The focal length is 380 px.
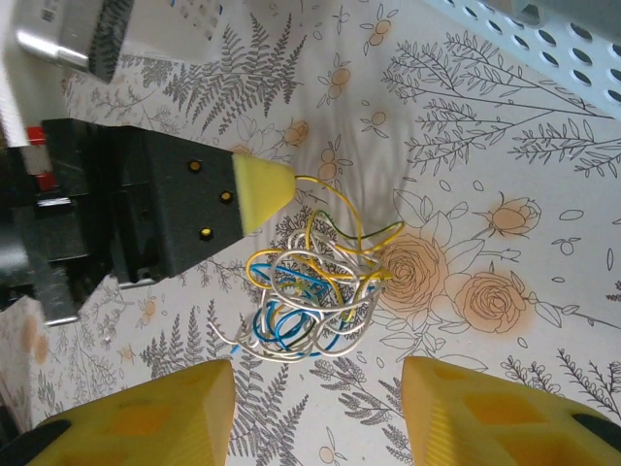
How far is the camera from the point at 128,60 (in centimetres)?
39.4

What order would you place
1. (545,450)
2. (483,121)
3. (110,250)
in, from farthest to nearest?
1. (483,121)
2. (110,250)
3. (545,450)

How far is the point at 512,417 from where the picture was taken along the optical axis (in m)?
0.071

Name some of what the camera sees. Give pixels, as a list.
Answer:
- cables (310,291)

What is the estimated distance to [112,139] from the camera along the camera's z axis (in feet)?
0.466

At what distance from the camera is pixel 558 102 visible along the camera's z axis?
0.166m

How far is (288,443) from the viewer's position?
210 millimetres

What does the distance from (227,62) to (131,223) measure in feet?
0.658

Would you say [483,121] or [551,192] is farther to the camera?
[483,121]

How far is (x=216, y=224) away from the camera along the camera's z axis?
0.509 feet

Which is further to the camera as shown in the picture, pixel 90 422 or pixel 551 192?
pixel 551 192

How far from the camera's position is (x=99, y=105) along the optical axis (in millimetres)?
413

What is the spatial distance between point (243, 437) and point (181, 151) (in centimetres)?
17.6

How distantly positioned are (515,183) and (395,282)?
7.3 cm

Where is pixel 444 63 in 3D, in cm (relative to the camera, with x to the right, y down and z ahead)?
(6.9, -8.9, 19.8)

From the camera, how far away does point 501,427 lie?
60 mm

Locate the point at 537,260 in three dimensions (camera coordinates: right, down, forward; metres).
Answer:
(0.095, 0.012, 0.160)

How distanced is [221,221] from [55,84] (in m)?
0.079
